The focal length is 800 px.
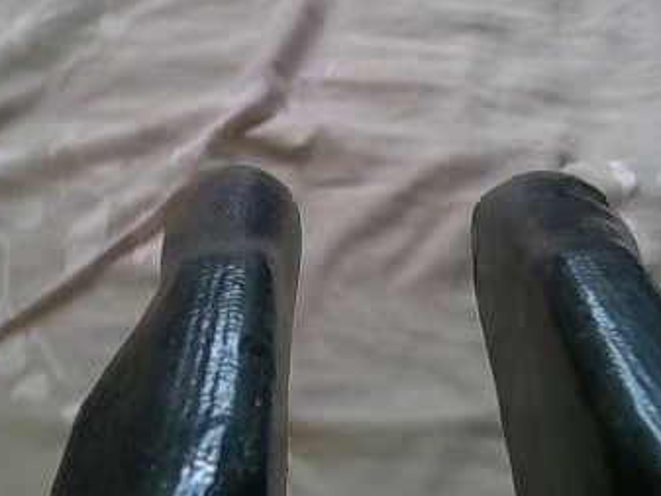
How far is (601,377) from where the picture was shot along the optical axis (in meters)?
0.064

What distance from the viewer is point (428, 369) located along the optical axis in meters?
0.367

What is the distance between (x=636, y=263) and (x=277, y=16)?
16.37 inches

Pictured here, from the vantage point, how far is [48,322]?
36.9 centimetres

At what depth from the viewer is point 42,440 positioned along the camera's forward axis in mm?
345

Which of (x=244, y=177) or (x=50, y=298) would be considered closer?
(x=244, y=177)

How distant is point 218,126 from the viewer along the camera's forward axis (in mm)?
422

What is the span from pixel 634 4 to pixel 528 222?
45.9 cm

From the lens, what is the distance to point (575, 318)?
6.8 cm

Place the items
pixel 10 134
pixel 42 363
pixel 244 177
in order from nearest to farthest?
1. pixel 244 177
2. pixel 42 363
3. pixel 10 134

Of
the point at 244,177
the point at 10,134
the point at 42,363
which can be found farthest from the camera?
the point at 10,134

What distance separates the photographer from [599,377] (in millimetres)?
64

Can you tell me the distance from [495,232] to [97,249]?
12.62 inches

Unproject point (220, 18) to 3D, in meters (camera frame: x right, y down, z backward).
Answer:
(-0.066, -0.136, -0.459)

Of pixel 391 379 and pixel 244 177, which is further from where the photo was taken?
pixel 391 379

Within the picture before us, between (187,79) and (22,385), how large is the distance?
7.21 inches

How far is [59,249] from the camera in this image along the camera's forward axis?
15.16 inches

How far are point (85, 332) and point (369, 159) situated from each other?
16.6cm

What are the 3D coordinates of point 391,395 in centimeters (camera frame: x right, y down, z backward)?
(2.6, 6.5, -36.0)

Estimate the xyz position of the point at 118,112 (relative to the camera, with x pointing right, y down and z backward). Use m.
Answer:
(-0.116, -0.074, -0.423)

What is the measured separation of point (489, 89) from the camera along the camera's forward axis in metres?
0.445

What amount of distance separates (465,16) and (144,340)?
1.450 ft

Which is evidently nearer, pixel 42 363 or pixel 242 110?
pixel 42 363
